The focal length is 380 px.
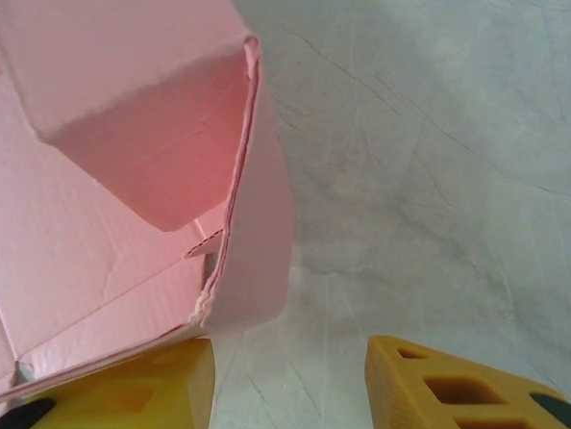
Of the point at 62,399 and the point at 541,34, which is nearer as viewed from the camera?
the point at 62,399

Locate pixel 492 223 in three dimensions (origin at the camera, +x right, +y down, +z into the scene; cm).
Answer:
(8.5, 0.4, 15.5)

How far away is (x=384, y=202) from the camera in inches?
6.38

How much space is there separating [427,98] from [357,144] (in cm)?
3.8

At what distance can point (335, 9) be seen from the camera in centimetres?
18.7

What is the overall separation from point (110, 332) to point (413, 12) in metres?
0.200

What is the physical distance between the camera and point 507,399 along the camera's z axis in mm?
61

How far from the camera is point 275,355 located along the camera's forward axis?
0.504ft

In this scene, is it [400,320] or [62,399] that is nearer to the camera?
[62,399]

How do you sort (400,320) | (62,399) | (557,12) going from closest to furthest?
(62,399), (400,320), (557,12)

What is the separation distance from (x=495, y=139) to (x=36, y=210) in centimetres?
20.4

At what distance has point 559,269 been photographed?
14.8 cm

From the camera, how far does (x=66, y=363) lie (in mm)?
152

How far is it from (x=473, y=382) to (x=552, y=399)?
0.012m

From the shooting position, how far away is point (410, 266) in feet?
0.508

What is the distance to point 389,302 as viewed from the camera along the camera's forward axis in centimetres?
15.3

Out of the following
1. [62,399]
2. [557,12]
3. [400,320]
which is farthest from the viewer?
[557,12]

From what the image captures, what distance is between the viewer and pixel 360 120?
17.2 centimetres

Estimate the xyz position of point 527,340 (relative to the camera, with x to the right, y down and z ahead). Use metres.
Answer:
(0.093, 0.048, 0.144)

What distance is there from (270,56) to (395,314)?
0.435ft

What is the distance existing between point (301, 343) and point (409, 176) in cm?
8.4

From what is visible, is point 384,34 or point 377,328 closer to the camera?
point 377,328

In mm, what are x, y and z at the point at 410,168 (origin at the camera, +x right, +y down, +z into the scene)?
(54, -20, 164)
